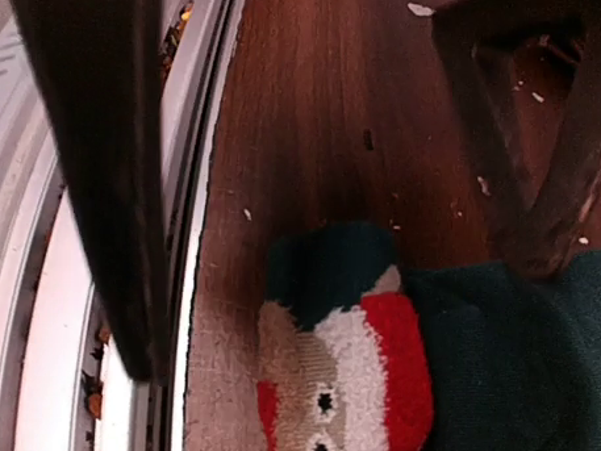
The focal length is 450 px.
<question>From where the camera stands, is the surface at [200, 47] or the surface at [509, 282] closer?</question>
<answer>the surface at [509, 282]</answer>
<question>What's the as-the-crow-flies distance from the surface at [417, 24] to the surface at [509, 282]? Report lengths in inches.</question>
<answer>about 5.1 in</answer>
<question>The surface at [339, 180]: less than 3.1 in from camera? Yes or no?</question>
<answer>no</answer>
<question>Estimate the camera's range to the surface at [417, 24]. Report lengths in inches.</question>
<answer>about 7.3 in</answer>
